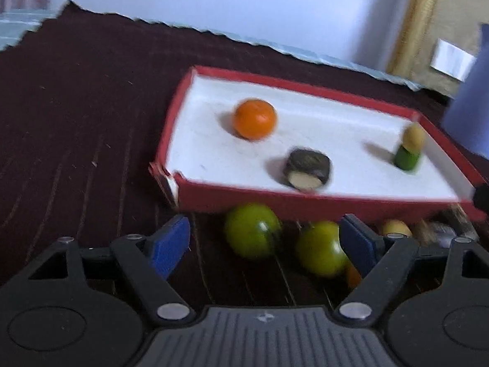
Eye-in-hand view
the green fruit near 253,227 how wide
31 mm
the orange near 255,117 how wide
41 mm
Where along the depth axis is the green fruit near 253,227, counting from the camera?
170 mm
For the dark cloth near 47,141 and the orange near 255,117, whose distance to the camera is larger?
The orange
